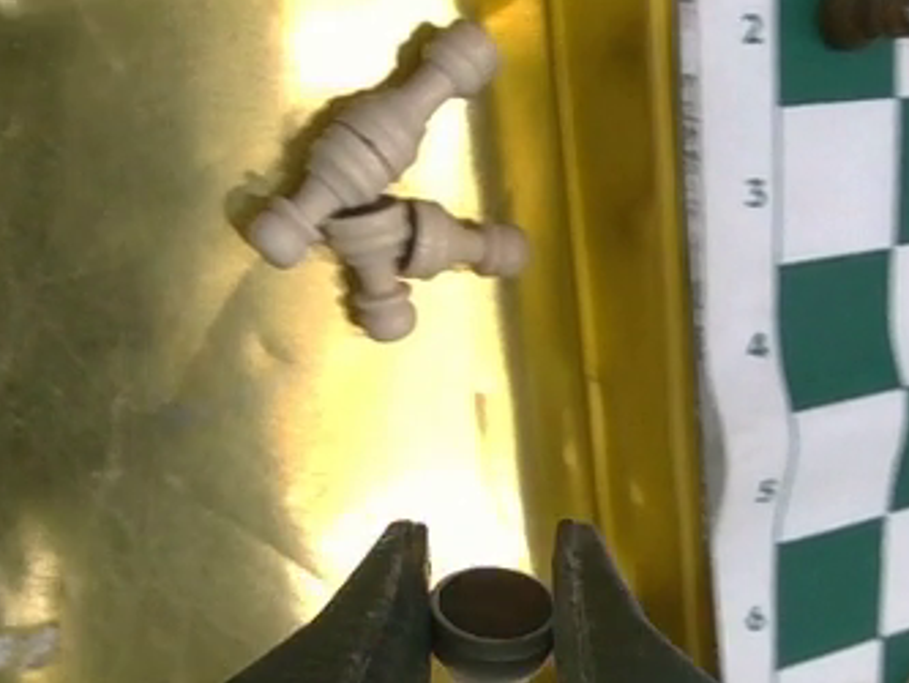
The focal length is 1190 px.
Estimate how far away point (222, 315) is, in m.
0.227
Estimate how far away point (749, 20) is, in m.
0.268
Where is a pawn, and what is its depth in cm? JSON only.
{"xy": [367, 143], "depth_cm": 21.6}
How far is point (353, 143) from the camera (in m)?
0.216
